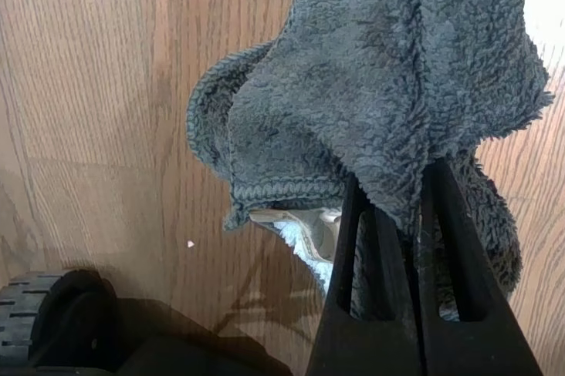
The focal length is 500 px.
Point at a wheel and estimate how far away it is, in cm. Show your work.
Position in the image: (22, 319)
Edges: (6, 286), (52, 337)
Size in pixels = sqrt((52 - 6)**2 + (337 - 286)**2) = 69 px
Real size ~ 6.6 cm
Distance = focal length * real size / size in pixels = 500 * 6.6 / 69 = 47.8 cm
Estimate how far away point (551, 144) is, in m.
0.456
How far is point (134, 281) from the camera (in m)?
0.548
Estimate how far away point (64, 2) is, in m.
0.431
